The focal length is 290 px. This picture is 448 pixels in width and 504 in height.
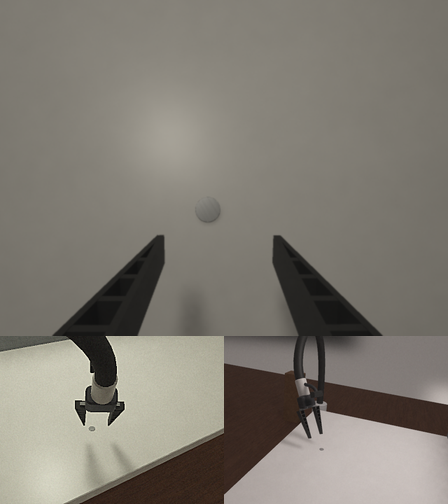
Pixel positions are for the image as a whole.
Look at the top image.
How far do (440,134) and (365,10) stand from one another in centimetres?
14.3

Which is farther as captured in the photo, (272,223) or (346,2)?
(346,2)

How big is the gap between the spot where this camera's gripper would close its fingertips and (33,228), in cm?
15.2

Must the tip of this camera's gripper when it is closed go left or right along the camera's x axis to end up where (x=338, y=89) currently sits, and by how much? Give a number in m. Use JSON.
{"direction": "right", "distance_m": 0.106}

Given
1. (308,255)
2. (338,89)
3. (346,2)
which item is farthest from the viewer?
(346,2)

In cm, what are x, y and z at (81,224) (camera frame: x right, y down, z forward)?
(-10.9, 4.4, 21.8)

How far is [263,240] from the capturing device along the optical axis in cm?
21.5

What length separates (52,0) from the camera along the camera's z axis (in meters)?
0.292

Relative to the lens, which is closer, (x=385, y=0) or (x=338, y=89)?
(x=338, y=89)

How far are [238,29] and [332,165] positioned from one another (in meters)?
0.160

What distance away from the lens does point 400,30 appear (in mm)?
281

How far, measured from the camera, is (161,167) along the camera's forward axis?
9.21 inches

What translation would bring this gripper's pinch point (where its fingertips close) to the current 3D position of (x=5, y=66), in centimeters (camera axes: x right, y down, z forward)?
(-20.0, -14.0, 10.4)

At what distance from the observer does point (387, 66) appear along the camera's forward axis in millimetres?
267

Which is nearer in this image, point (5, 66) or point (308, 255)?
point (308, 255)

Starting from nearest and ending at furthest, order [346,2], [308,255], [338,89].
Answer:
[308,255]
[338,89]
[346,2]

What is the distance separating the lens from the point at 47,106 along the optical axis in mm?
252

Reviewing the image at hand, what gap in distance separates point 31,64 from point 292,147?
0.250m

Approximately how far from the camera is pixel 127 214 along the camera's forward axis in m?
0.221

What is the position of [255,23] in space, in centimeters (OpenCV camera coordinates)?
(3.2, -14.3, 28.4)

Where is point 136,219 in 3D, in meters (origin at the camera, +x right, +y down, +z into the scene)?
(-0.067, 0.040, 0.220)

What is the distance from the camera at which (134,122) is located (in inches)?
9.73

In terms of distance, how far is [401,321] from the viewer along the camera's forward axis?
0.649 feet

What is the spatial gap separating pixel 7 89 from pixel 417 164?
360 mm

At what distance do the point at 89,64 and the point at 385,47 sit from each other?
0.282 meters

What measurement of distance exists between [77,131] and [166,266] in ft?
0.449
